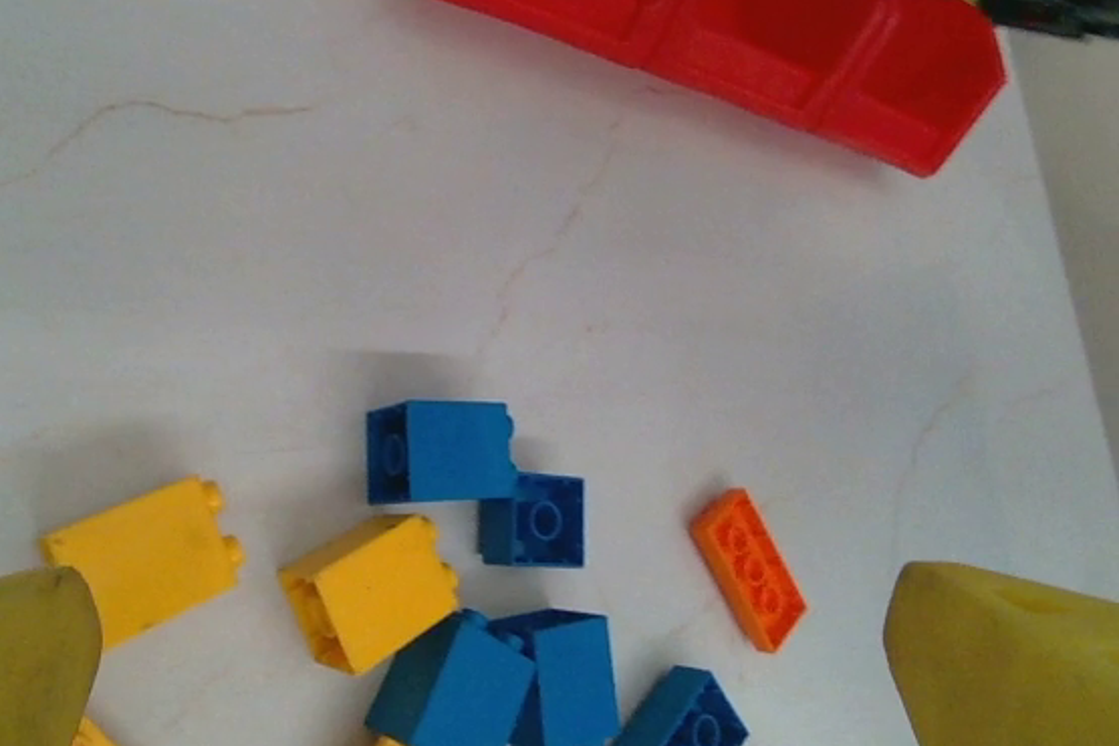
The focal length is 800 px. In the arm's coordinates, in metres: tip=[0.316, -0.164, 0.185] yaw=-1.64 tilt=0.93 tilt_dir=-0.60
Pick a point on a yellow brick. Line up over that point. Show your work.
Yellow brick: pixel (150, 555)
Where the gripper would land: (190, 586)
Offset right in the image ≈ -0.012 m
Offset up in the image ≈ 0.007 m
Image right, in the arm's axes = (cos(yaw), sin(yaw)) = (cos(-1.64), sin(-1.64)) = (-0.069, -0.998)
Image up, in the arm's axes = (-sin(yaw), cos(yaw)) = (0.998, -0.069)
Move = offset right × image right + offset up × image up = -0.012 × (-0.069, -0.998) + 0.007 × (0.998, -0.069) = (0.008, 0.011) m
Goal = tip + move = (0.316, -0.164) + (0.008, 0.011) = (0.324, -0.153) m
Distance to move = √(0.008² + 0.011²) = 0.014 m
Lined up to begin with (within 0.02 m)? 0.014 < 0.02, so yes
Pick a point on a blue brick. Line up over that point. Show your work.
Blue brick: pixel (432, 448)
Where the gripper would land: (190, 586)
Offset right in the image ≈ 0.070 m
Offset up in the image ≈ 0.040 m
Image right, in the arm's axes = (cos(yaw), sin(yaw)) = (cos(-1.64), sin(-1.64)) = (-0.069, -0.998)
Image up, in the arm's axes = (-sin(yaw), cos(yaw)) = (0.998, -0.069)
Move = offset right × image right + offset up × image up = 0.070 × (-0.069, -0.998) + 0.040 × (0.998, -0.069) = (0.035, -0.073) m
Goal = tip + move = (0.316, -0.164) + (0.035, -0.073) = (0.351, -0.237) m
Distance to move = √(0.035² + (-0.073)²) = 0.081 m
Lined up to begin with (within 0.02 m)? 0.081 ≥ 0.02, so no
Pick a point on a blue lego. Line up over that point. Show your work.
Blue lego: pixel (450, 694)
Where the gripper would land: (190, 586)
Offset right in the image ≈ 0.078 m
Offset up in the image ≈ -0.032 m
Image right, in the arm's axes = (cos(yaw), sin(yaw)) = (cos(-1.64), sin(-1.64)) = (-0.069, -0.998)
Image up, in the arm's axes = (-sin(yaw), cos(yaw)) = (0.998, -0.069)
Move = offset right × image right + offset up × image up = 0.078 × (-0.069, -0.998) + (-0.032) × (0.998, -0.069) = (-0.037, -0.076) m
Goal = tip + move = (0.316, -0.164) + (-0.037, -0.076) = (0.279, -0.240) m
Distance to move = √((-0.037)² + (-0.076)²) = 0.085 m
Lined up to begin with (within 0.02 m)? 0.085 ≥ 0.02, so no
